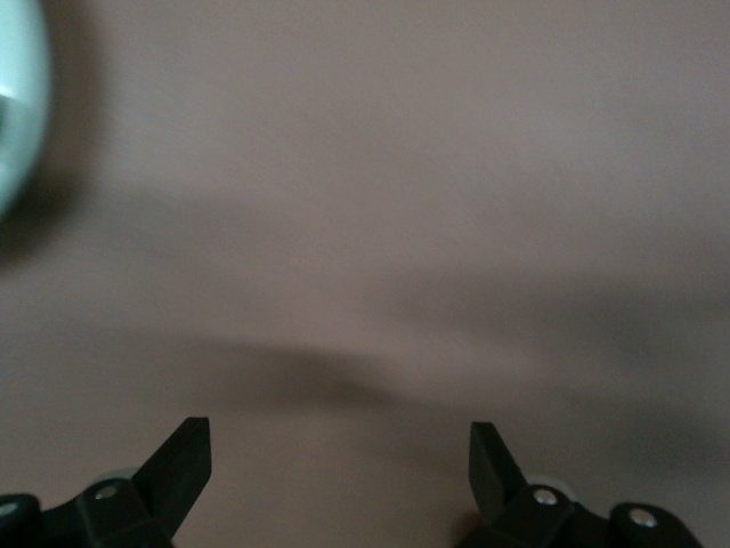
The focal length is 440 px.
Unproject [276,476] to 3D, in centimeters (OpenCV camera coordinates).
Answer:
(-5.0, 10.7, 23.8)

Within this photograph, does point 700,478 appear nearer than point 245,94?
No

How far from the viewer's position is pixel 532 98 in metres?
0.21

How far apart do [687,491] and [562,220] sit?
7.09 inches

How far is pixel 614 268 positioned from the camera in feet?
0.76

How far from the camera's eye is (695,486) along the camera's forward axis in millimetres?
257

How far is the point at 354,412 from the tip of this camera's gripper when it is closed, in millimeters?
71

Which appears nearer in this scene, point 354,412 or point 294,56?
point 294,56

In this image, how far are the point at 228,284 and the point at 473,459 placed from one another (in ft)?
0.46

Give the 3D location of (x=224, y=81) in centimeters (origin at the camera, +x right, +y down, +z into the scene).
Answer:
(-6.7, -9.2, 20.5)

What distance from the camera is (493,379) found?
23.7 centimetres

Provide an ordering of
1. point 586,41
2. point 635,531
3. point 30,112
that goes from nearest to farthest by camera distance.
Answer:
point 635,531, point 30,112, point 586,41

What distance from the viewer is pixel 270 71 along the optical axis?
0.675 feet

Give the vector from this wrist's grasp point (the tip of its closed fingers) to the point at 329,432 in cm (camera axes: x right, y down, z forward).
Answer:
(-1.1, 1.9, 7.1)

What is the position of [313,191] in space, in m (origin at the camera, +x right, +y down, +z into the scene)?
(-0.027, -0.043, 0.215)

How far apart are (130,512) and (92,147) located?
171mm

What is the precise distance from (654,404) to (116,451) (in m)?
0.29

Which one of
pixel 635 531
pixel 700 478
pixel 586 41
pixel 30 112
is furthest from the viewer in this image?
pixel 700 478

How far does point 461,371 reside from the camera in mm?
235

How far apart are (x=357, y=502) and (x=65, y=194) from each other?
0.705 feet

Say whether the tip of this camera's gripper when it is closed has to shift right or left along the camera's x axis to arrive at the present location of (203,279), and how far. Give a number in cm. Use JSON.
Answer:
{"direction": "left", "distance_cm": 7.1}

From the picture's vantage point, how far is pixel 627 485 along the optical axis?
0.833ft

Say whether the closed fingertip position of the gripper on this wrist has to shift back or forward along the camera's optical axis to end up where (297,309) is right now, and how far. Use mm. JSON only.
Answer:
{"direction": "forward", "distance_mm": 60}

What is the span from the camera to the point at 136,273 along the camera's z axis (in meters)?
0.22

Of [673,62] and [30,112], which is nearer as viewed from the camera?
[30,112]

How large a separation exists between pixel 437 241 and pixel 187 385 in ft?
0.48

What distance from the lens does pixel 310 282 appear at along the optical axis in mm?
222
